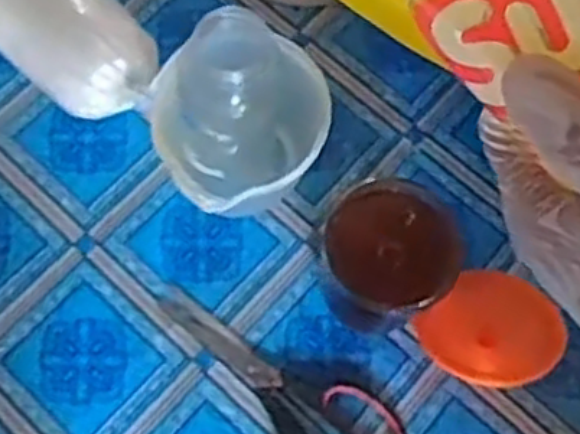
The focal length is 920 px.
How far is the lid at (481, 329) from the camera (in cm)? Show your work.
Opposite edges: (413, 330), (567, 330)
Actual size ≈ 8.6 cm
Apparent size = 567 - 413 = 154 px
Depth = focal length · actual size / apparent size = 920 · 8.6 / 154 = 51.4 cm
